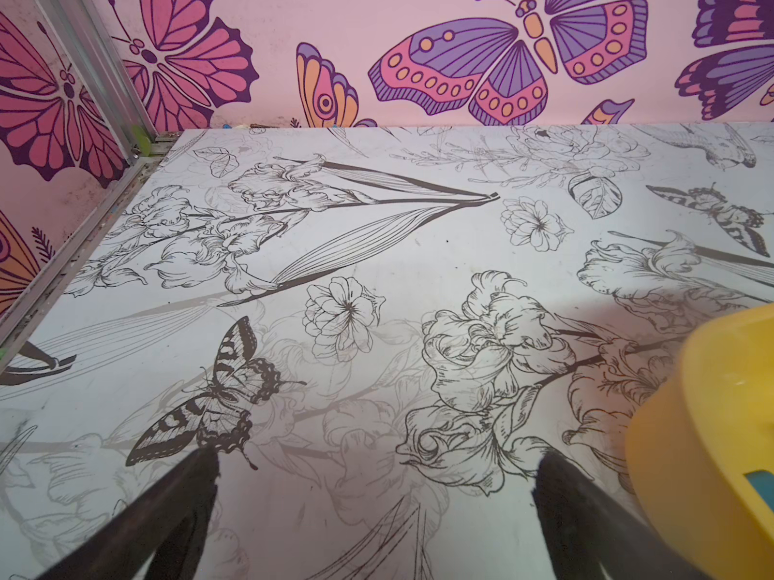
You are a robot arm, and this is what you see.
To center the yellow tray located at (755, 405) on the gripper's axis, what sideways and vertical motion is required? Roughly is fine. Right by 200 millimetres, then down by 45 millimetres
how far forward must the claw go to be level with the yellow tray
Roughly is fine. 66 millimetres
